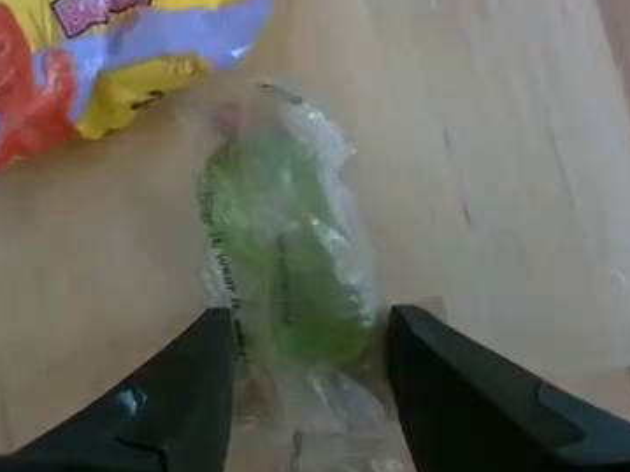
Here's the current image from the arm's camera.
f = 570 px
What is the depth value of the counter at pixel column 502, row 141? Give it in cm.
roughly 11.0 cm
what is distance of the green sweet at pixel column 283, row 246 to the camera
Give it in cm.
roughly 9.8 cm
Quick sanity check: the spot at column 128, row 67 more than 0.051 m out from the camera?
yes
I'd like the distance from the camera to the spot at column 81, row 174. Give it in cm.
roughly 10.9 cm
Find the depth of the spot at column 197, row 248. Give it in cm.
roughly 10.8 cm
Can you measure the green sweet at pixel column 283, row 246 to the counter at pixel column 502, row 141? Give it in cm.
roughly 4.7 cm
